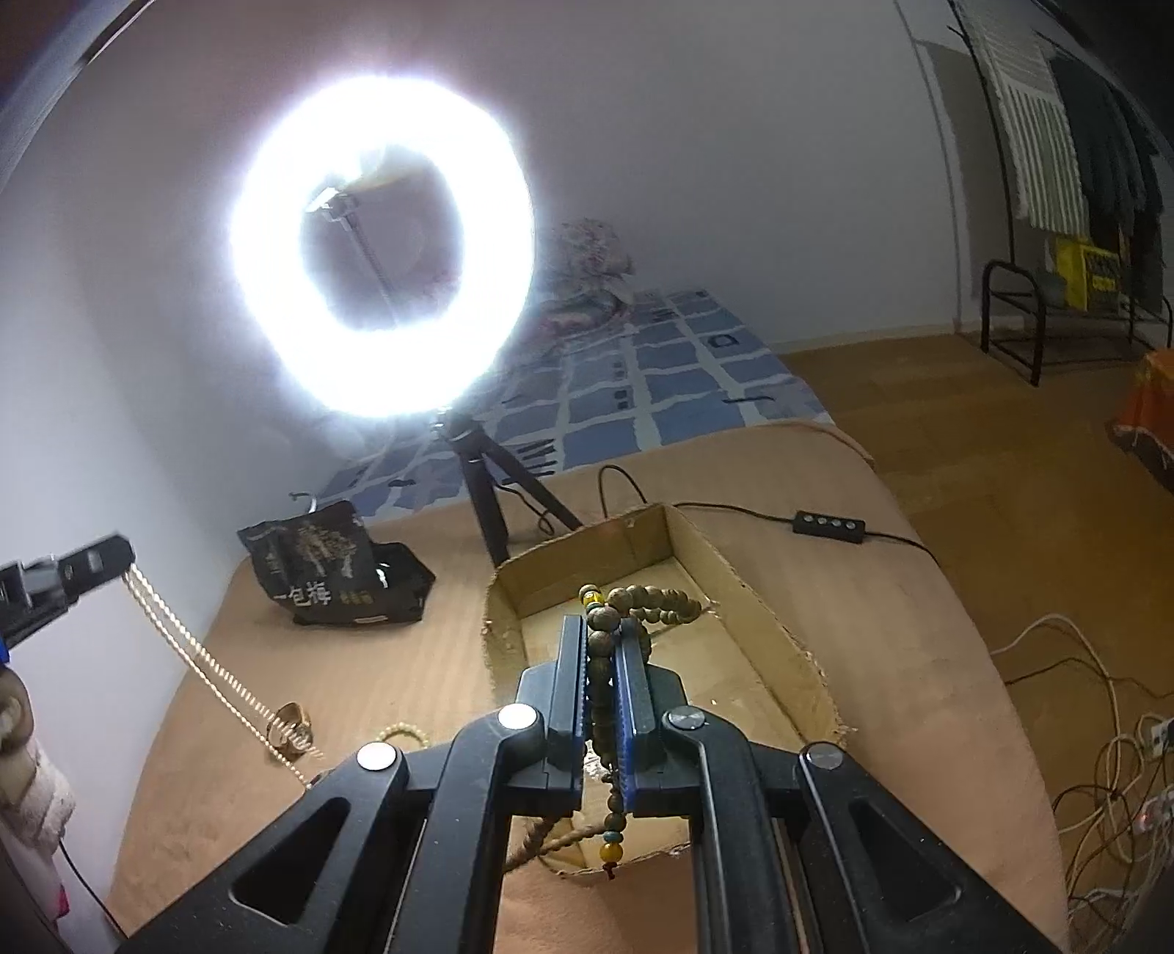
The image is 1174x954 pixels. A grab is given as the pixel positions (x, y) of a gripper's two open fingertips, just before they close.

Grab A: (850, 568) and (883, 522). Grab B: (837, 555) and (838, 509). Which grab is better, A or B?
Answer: B

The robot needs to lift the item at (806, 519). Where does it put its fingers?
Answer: [[816, 553], [849, 509]]

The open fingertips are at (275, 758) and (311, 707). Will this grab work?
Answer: Yes

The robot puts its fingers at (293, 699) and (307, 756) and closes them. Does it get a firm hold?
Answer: Yes

